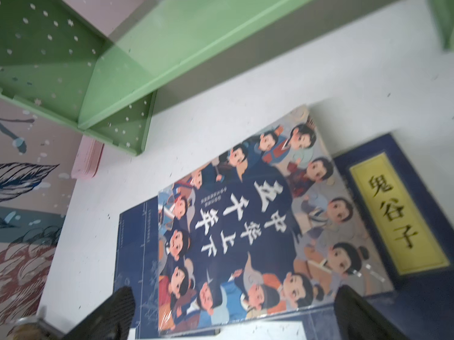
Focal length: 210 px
- Determine whether the cover at <265, 240> is positioned to the right of the gripper in the frame. Answer yes or no.
- Yes
- Project the fingertip-to-cover at <265, 240> vector onto the approach axis: how long is it? Use mm.
- About 88 mm
